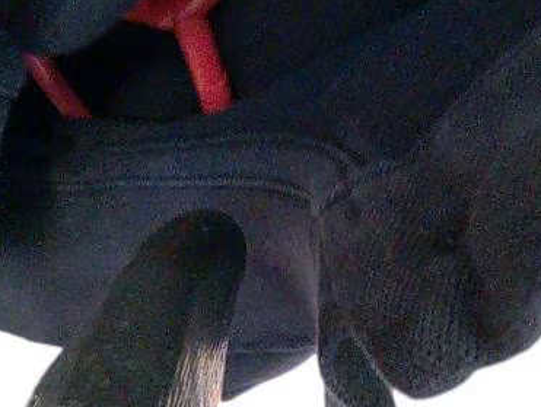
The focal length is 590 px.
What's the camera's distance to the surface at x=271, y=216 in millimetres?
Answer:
124 mm
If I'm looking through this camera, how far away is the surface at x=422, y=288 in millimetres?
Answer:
72 mm
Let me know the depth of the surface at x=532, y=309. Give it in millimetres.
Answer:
70 mm
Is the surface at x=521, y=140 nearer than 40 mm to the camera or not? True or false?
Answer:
false
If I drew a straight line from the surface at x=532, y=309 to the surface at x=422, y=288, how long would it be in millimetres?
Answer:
14 mm
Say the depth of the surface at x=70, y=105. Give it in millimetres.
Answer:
144 mm
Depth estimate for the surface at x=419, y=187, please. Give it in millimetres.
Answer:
79 mm
